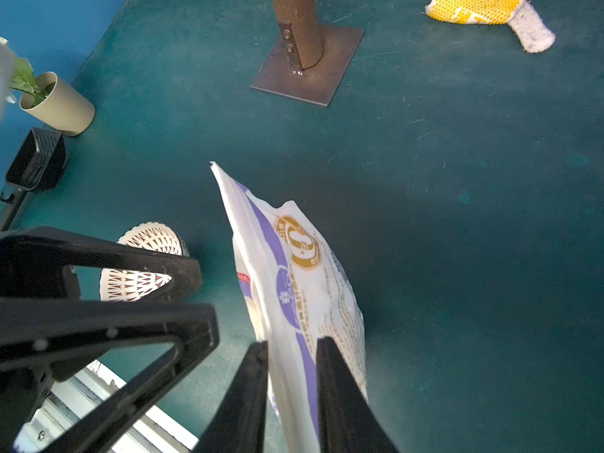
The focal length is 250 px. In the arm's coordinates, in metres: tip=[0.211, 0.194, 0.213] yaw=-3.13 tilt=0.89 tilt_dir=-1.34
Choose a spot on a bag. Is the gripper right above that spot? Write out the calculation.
Bag: pixel (297, 291)
Where the gripper would land: (284, 362)
Error right in the image: about 0.000 m
Error up in the image: about 0.027 m
Image right, in the arm's axes = (cos(yaw), sin(yaw)) = (cos(-3.13), sin(-3.13)) = (-1.000, -0.012)
Image up, in the arm's axes = (-sin(yaw), cos(yaw)) = (0.012, -1.000)
Move = error right * image right + error up * image up = 0.000 * (-1.000, -0.012) + 0.027 * (0.012, -1.000) = (0.000, -0.027) m
Goal = tip + move = (0.211, 0.194) + (0.000, -0.027) = (0.211, 0.167) m
Length of the move = sqrt(0.000^2 + (-0.027)^2) = 0.027 m
Lined up (within 0.02 m)? 0.027 >= 0.02, so no
